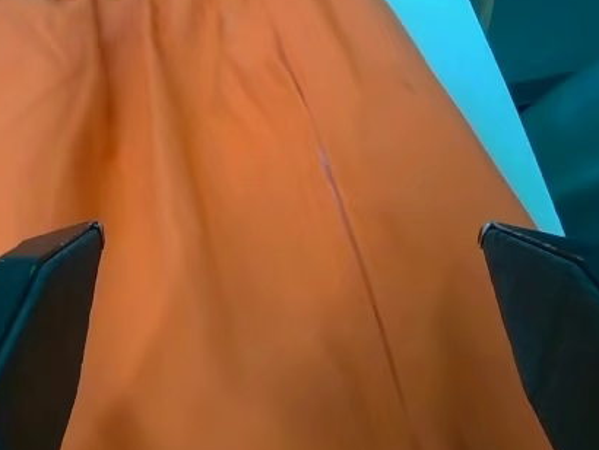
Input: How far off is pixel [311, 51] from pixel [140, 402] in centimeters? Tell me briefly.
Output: Straight-line distance, pixel [140, 402] to pixel [311, 51]: 11.5 cm.
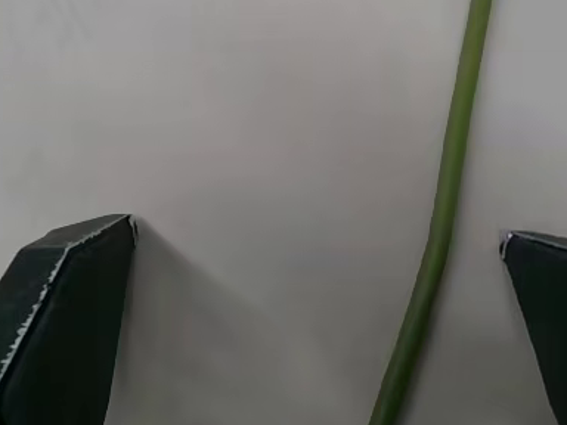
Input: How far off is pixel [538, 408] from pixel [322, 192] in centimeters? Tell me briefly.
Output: Straight-line distance, pixel [322, 192] to pixel [538, 408]: 4.9 cm.
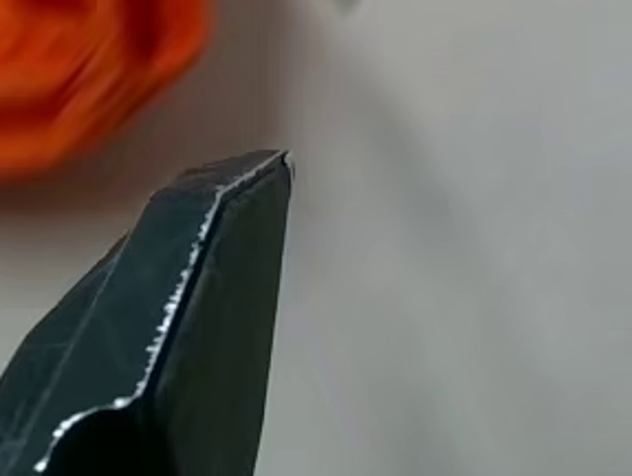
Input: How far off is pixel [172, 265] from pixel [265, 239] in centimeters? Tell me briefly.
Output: Straight-line distance, pixel [265, 239] to pixel [172, 265]: 2.0 cm.
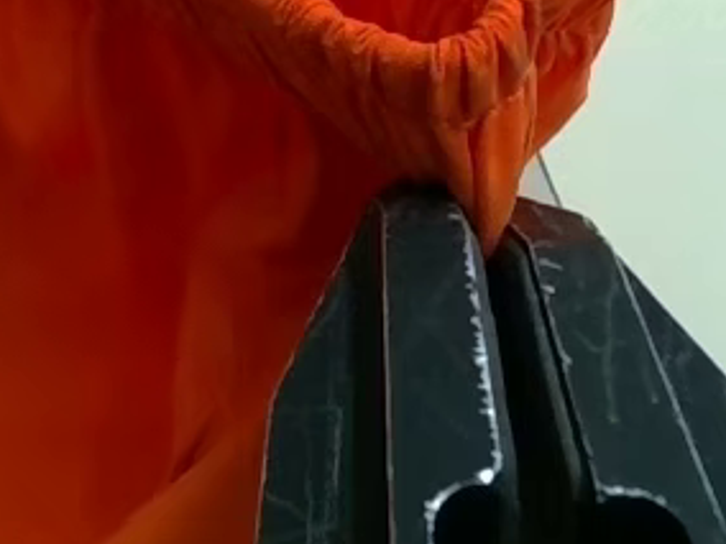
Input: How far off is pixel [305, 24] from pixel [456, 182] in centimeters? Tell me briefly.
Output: Straight-line distance, pixel [456, 182] to pixel [305, 24]: 1.8 cm.
